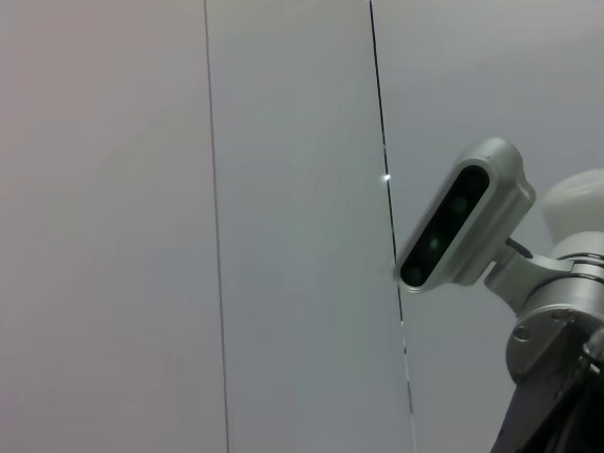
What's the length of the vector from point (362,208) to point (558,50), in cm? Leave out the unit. 31.7
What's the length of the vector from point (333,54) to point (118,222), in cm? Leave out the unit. 44.6
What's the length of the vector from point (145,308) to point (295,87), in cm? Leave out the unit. 35.3
